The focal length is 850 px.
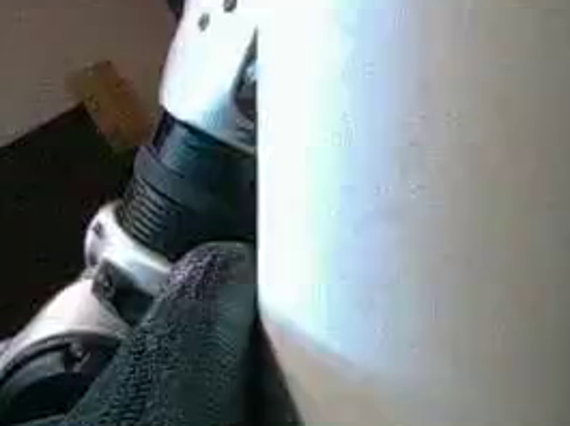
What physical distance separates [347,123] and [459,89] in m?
0.01

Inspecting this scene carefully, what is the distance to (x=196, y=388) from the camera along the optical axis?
7.8 centimetres

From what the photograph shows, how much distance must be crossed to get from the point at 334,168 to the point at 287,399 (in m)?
0.02

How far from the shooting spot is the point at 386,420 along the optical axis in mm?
79

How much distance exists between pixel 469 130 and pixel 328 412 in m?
0.03

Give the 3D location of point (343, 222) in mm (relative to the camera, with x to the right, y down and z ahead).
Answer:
(6, 1, 80)

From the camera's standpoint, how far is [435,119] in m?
0.08

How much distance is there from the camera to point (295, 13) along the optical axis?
0.08 metres

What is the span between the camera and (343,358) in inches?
3.17

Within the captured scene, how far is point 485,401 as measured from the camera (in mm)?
77

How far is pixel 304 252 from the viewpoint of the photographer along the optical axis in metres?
0.08

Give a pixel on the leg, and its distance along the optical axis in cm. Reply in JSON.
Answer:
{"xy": [450, 130], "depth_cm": 7.6}

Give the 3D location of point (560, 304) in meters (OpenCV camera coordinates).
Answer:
(0.026, 0.009, 0.078)

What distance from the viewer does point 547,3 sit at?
0.247ft
